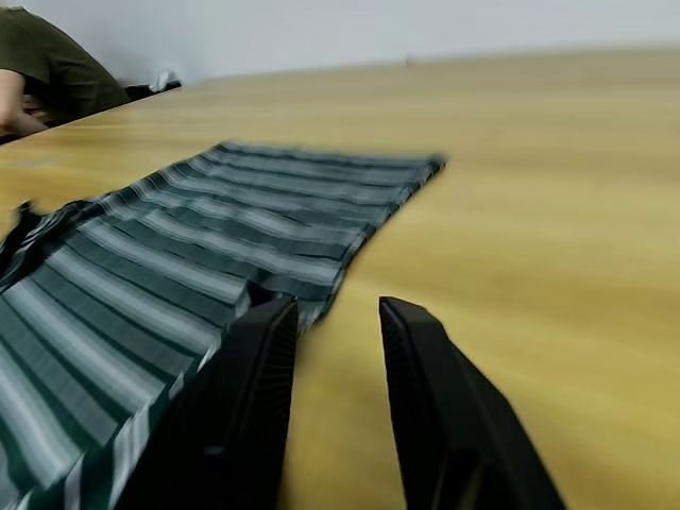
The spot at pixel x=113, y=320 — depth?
That's 0.194 m.
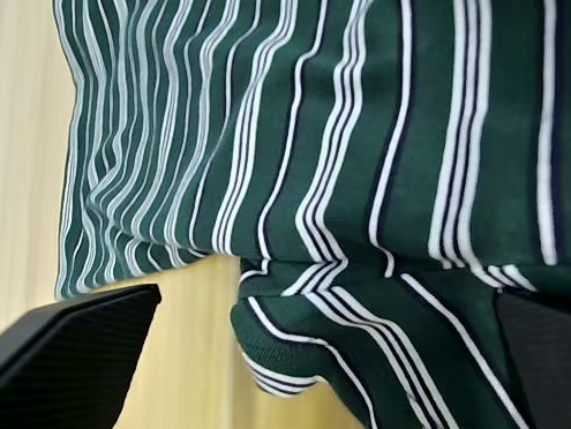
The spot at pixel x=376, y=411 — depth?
That's 0.082 m.
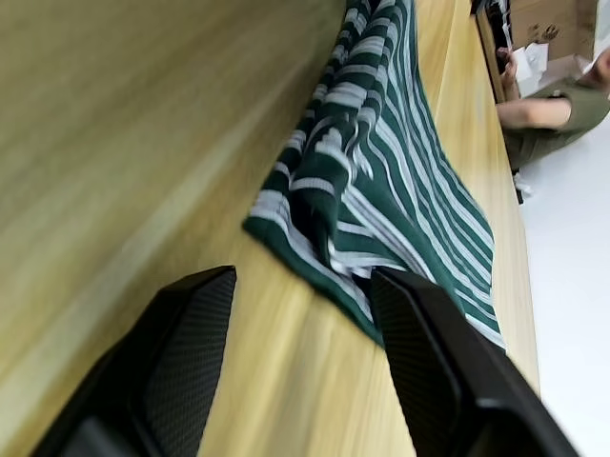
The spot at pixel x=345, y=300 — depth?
That's 0.149 m.
